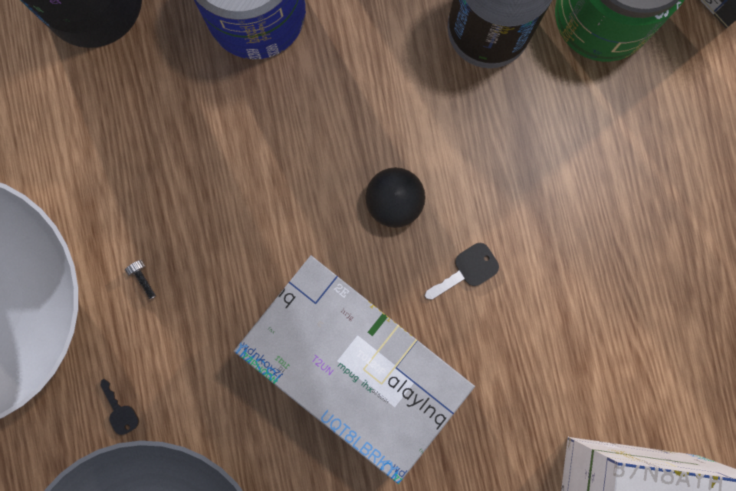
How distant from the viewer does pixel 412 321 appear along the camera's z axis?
786 mm

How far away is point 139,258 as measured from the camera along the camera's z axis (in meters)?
0.79

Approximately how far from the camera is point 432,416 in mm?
711

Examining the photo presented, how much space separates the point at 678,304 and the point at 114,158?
0.42m

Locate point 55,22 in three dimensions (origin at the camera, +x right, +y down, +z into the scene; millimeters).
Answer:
(-213, -152, 740)

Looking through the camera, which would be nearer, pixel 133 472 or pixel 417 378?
pixel 417 378

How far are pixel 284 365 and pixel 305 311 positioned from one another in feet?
0.12

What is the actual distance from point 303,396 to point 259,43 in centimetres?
24.6

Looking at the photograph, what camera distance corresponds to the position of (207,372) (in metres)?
0.78

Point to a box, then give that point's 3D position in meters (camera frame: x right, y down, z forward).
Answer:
[354,369], at (-0.009, 0.081, 0.713)

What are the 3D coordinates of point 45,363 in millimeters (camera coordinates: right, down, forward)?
(-225, 82, 757)

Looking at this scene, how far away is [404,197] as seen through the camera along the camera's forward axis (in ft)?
2.46

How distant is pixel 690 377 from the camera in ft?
2.57

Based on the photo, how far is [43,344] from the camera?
76.9 centimetres

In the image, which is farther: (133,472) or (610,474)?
(133,472)

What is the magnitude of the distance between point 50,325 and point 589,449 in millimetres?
383

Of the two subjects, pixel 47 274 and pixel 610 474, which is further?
pixel 47 274

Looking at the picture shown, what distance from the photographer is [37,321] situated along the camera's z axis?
78.0 cm
